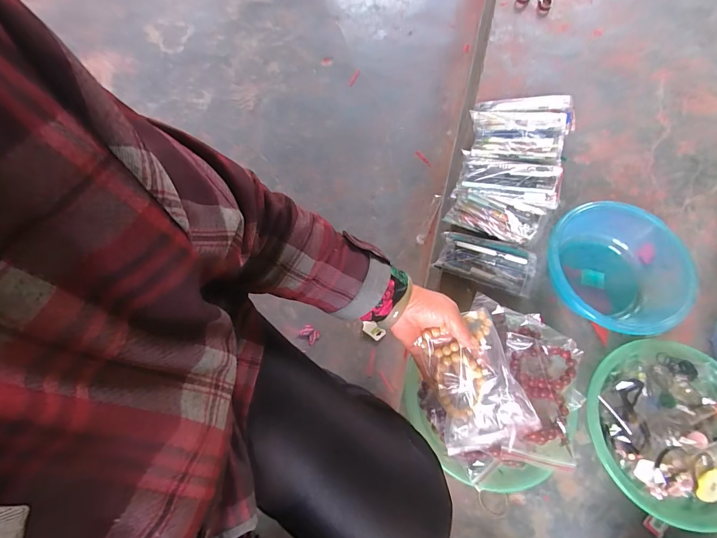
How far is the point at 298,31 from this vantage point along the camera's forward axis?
41.15 inches

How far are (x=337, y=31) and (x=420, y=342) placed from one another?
101.9 cm

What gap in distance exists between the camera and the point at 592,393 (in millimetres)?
513

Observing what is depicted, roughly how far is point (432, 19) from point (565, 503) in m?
1.265

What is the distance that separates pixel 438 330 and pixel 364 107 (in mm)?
790

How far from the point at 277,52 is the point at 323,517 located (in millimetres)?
1154

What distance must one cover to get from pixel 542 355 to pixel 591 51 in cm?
75.6

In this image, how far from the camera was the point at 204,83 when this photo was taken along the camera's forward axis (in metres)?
1.021

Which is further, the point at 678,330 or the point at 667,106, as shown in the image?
the point at 667,106

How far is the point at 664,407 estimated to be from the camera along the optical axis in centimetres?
49.5

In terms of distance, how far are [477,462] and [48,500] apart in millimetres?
464

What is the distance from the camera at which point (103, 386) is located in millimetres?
168

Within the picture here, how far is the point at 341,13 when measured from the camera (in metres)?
1.089

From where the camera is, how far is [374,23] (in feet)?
3.481

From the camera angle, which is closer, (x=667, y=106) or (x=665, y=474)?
(x=665, y=474)

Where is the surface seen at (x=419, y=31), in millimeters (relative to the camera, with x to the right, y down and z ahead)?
(190, -737, 1088)

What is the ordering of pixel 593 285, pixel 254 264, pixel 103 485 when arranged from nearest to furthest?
pixel 103 485 → pixel 254 264 → pixel 593 285

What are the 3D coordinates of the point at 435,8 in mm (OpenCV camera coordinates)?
(246, -827, 1114)

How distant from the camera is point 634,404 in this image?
1.660ft

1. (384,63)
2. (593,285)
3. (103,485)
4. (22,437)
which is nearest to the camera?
(22,437)

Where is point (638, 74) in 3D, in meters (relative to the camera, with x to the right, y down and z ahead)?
(0.632, -0.440, 0.791)

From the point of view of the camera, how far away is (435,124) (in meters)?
0.992

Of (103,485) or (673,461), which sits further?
(673,461)
